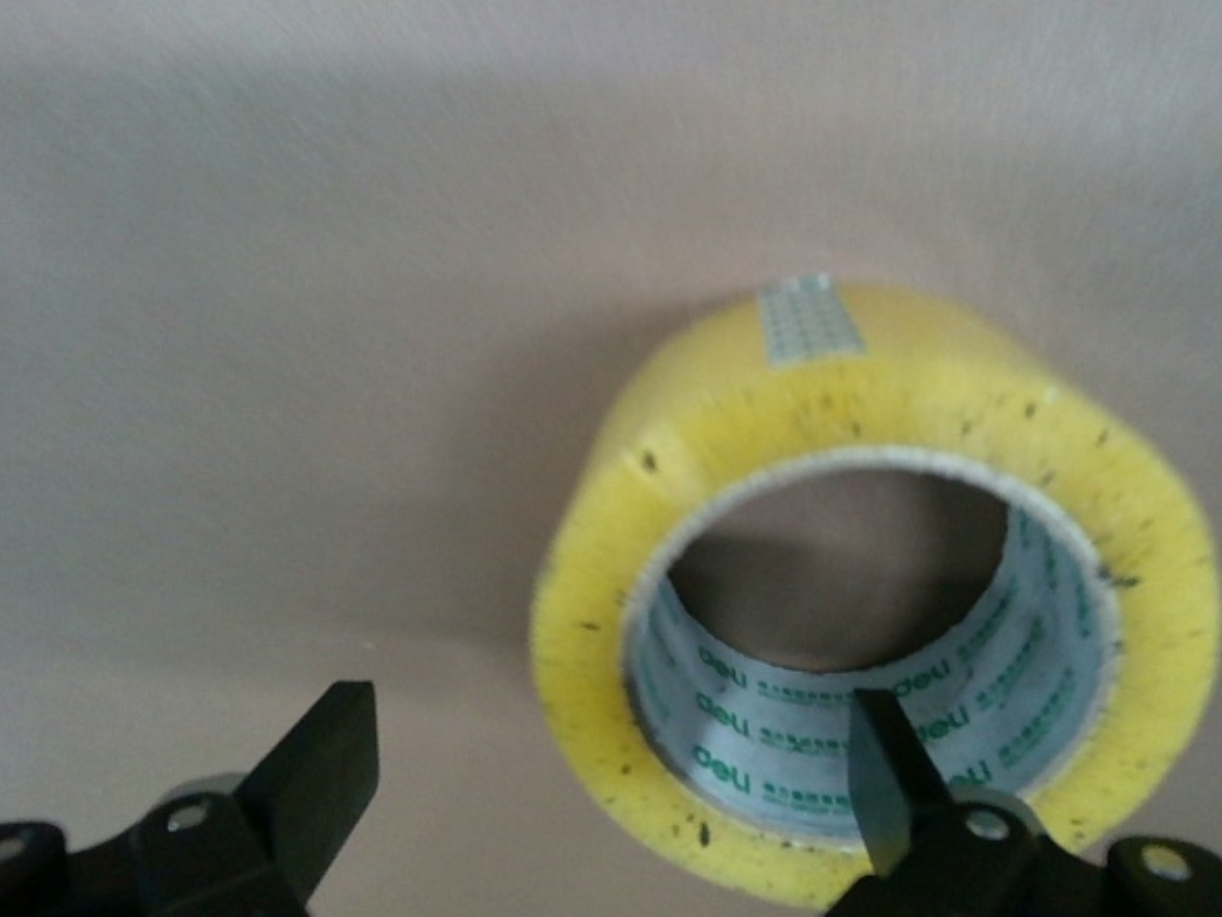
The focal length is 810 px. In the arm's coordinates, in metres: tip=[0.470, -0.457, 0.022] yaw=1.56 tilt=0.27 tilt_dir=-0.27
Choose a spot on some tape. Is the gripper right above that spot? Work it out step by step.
Tape: pixel (1063, 697)
Going straight down, the gripper lands at: (614, 731)
Error right in the picture ~ 0.081 m
Error up in the picture ~ 0.022 m
Picture right, in the arm's axes = (cos(yaw), sin(yaw)) = (cos(1.56), sin(1.56)) = (0.011, 1.000)
Picture up, in the arm's axes = (-sin(yaw), cos(yaw)) = (-1.000, 0.011)
Move = error right * picture right + error up * picture up = 0.081 * (0.011, 1.000) + 0.022 * (-1.000, 0.011) = (-0.021, 0.081) m
Goal = tip + move = (0.470, -0.457) + (-0.021, 0.081) = (0.449, -0.376) m
Length of the move = sqrt((-0.021)**2 + 0.081**2) = 0.084 m
Lined up (within 0.02 m)? 0.084 >= 0.02, so no
